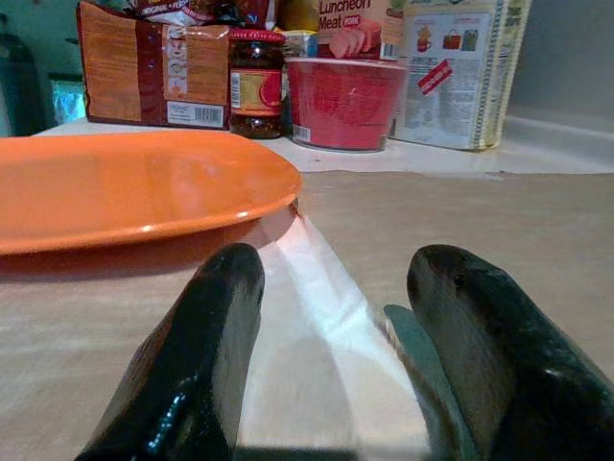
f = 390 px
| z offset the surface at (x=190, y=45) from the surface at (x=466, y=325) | 33.7 centimetres |
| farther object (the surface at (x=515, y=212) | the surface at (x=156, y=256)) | the surface at (x=515, y=212) |
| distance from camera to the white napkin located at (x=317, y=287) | 13.3 centimetres |
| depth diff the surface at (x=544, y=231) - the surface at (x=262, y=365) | 10.6 centimetres |
